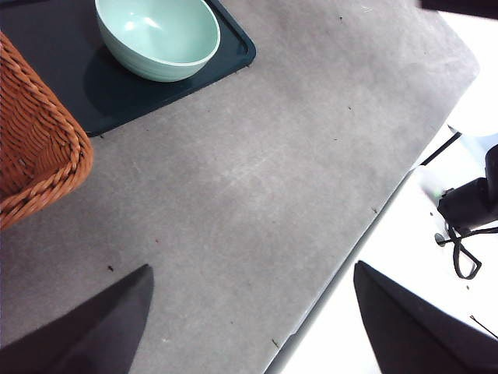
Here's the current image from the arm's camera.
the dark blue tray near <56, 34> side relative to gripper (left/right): left
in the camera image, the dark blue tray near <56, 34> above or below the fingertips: above
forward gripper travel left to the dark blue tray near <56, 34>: 27 cm
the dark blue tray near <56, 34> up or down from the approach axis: up
